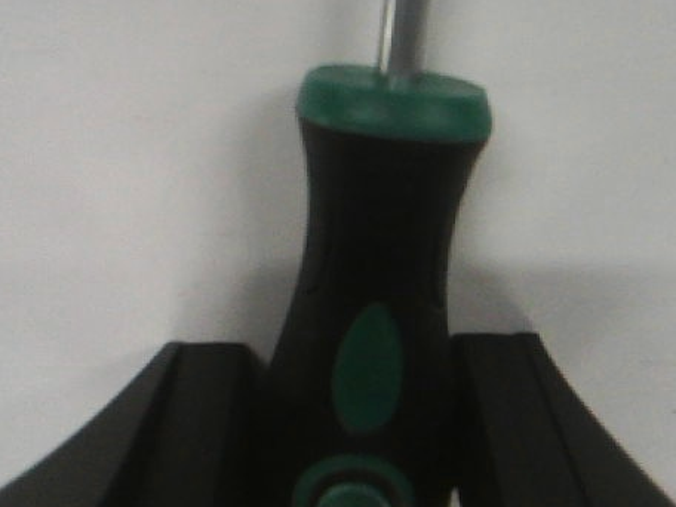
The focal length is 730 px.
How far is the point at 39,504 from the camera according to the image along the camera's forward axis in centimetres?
7.5

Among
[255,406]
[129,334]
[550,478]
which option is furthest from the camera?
[129,334]

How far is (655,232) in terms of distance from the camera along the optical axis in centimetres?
11.8

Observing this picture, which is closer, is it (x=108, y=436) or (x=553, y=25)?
(x=108, y=436)

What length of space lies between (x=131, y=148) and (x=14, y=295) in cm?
3.3

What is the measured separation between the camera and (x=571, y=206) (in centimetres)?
11.7

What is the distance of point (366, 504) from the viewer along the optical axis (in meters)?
0.098

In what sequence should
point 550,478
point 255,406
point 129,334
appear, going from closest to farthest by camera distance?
point 550,478, point 255,406, point 129,334

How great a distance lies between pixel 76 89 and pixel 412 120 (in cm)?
5.6

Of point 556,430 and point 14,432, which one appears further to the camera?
point 14,432

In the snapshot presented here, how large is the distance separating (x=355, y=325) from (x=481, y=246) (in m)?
0.036

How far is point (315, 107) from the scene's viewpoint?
0.087 meters

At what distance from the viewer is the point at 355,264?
0.092m

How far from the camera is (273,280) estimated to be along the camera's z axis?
12.3cm

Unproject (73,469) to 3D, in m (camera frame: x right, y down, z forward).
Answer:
(-0.028, 0.022, 0.079)

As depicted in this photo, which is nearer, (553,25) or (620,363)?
(553,25)

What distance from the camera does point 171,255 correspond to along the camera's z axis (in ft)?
0.397

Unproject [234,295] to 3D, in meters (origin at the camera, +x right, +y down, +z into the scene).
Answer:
(-0.017, 0.007, 0.124)

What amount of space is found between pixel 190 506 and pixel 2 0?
7.6cm

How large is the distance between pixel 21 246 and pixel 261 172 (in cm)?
4.1

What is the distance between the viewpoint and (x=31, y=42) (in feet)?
0.355

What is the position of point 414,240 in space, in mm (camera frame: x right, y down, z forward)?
(10, -2, 92)

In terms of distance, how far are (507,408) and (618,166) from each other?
46 mm
